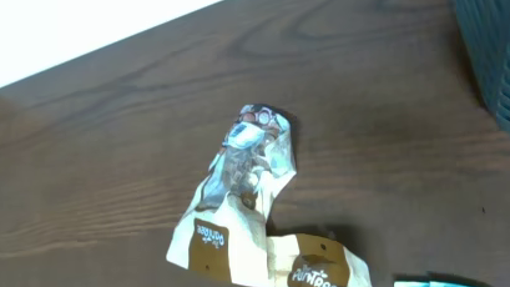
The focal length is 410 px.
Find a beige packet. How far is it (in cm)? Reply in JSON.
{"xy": [218, 245], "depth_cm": 45.8}
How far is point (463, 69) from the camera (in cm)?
44.6
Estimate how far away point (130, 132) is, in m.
0.622
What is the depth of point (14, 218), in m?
0.674
